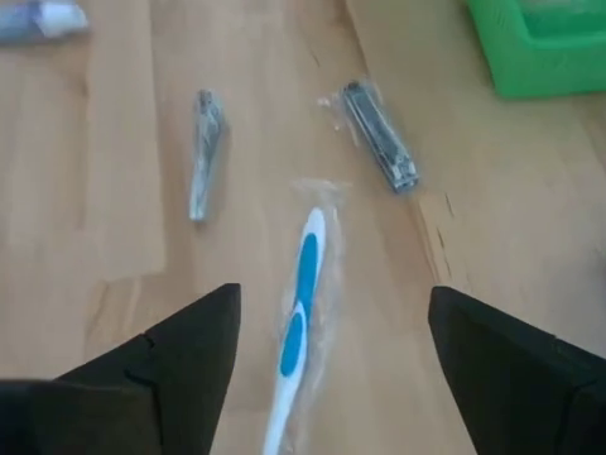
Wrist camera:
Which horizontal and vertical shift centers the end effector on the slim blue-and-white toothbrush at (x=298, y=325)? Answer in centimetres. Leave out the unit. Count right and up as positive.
(-1, -6)
